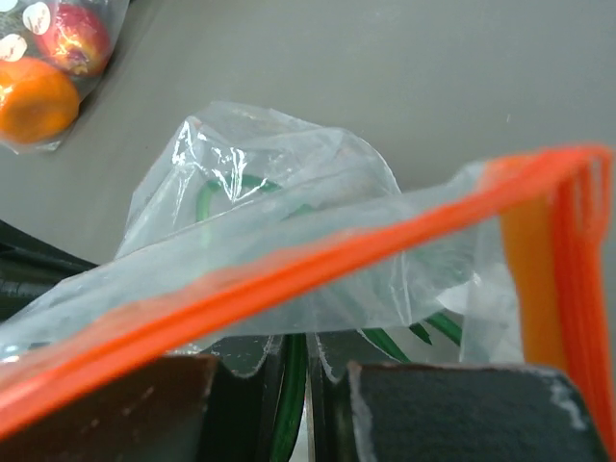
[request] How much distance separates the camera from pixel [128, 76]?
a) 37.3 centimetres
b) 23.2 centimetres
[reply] a
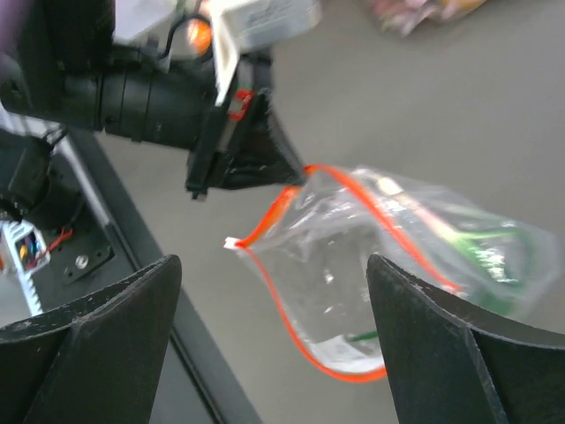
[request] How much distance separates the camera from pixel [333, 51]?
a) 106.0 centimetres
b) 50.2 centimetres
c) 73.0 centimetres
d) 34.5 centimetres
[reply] b
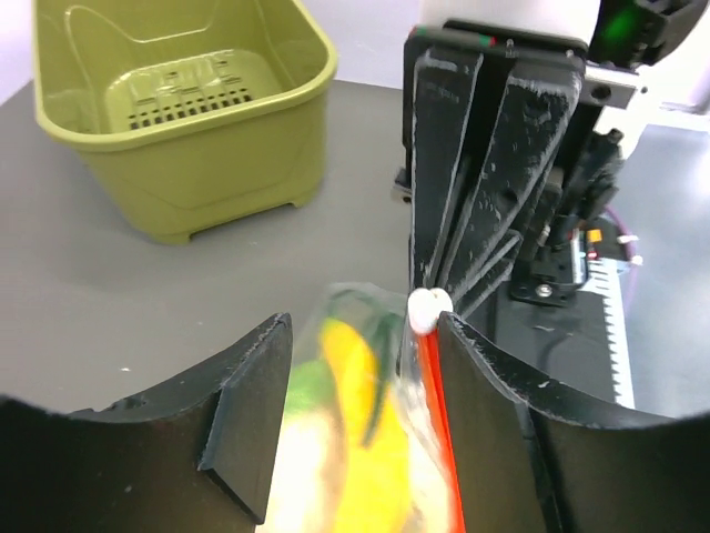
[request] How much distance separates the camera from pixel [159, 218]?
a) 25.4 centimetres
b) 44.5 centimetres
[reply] b
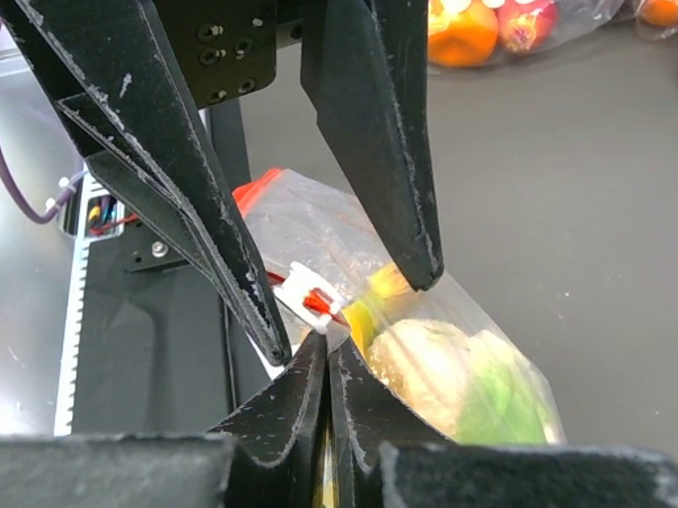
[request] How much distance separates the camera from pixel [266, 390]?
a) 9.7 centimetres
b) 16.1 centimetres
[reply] a
